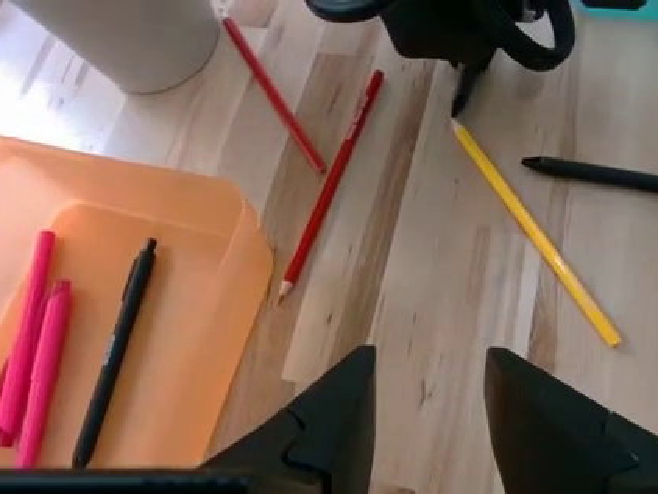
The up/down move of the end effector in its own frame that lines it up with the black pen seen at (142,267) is 42 mm down.
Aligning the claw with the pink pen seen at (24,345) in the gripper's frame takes 237 mm to the left and 84 mm down.
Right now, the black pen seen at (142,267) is 268 mm from the gripper tips.
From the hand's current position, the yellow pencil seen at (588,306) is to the right.
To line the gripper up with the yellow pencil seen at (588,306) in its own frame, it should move 96 mm to the right and 50 mm down.
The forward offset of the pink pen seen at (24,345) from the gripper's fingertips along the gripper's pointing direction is 178 mm.
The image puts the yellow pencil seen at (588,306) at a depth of 277 mm.
